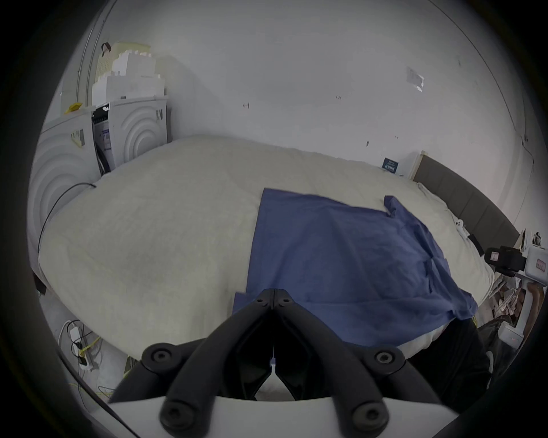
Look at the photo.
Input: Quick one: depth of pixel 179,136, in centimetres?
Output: 107.9 centimetres
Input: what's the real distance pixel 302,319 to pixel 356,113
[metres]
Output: 1.382 metres
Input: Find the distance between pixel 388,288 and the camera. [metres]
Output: 0.251 metres
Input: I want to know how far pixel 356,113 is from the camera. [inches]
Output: 37.8 inches
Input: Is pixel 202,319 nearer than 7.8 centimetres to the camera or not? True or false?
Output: false
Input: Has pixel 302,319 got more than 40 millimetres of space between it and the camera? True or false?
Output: true
